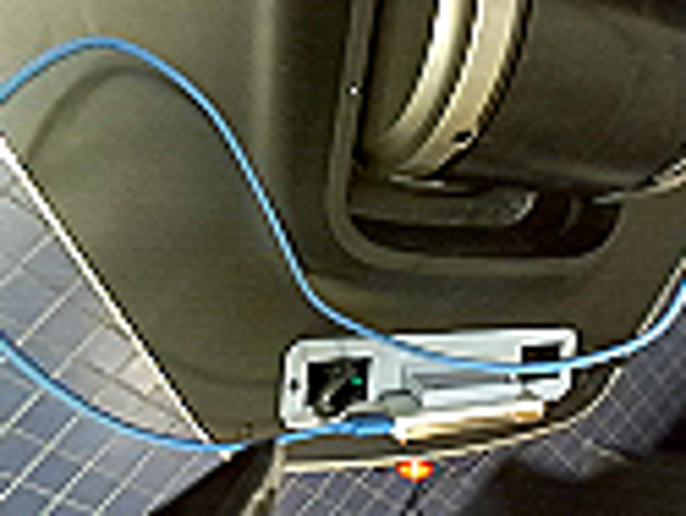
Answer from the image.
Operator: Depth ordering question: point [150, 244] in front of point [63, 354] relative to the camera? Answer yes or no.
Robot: Yes.
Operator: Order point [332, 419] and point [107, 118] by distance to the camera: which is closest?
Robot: Point [107, 118].
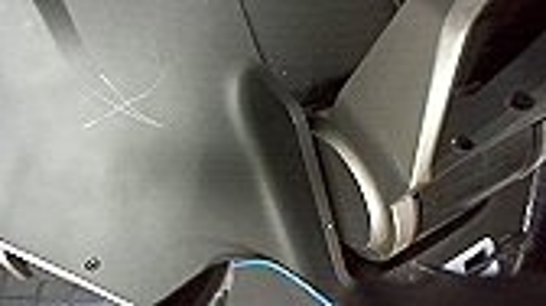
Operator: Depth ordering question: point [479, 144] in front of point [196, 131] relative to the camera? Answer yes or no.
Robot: Yes.
